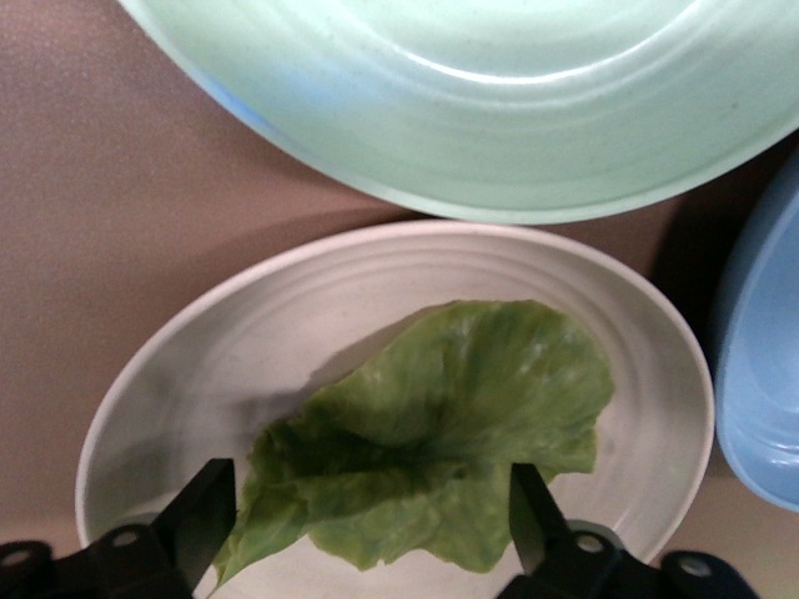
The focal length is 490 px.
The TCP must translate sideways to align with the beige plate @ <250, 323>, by 3.0 centimetres left.
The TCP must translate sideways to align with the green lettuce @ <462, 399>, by 2.9 centimetres right.
